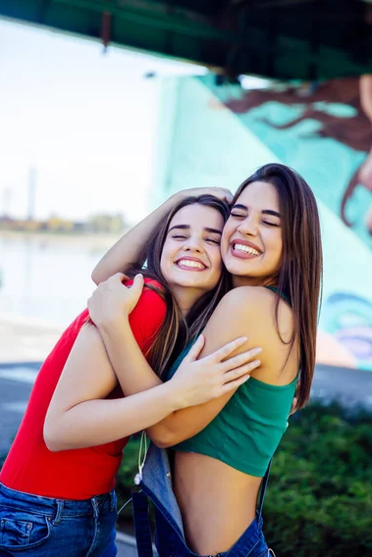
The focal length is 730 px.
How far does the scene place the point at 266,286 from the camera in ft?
5.72

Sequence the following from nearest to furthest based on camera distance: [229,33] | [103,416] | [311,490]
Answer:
[103,416] → [311,490] → [229,33]

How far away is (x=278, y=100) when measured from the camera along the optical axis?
965 cm

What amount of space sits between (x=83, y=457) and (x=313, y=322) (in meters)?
0.63

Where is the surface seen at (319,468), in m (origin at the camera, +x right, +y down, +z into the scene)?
(0.85, 1.21, 4.66)

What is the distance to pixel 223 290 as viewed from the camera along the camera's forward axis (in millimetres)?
1897

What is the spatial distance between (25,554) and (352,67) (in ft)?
30.1

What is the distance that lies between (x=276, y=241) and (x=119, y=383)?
0.50 metres

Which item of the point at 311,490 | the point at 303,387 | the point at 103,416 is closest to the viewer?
the point at 103,416

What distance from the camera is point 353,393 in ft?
25.1

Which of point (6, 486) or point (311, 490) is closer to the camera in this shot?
point (6, 486)

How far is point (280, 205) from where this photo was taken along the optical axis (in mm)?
1764

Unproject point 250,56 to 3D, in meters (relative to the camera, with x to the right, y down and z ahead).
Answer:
(0.83, -2.83, 9.29)

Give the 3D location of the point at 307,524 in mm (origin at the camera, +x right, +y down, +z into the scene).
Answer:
(555, 1121, 3327)

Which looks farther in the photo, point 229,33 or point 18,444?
point 229,33

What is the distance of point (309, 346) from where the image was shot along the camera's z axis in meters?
1.73

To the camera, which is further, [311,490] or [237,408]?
[311,490]

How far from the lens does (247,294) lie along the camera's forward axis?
1.66 m

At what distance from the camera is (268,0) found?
8.38 meters

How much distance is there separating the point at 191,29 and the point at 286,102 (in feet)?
6.94

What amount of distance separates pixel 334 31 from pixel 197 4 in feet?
6.42

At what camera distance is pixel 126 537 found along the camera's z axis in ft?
11.5

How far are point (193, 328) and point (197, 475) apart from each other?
35 centimetres
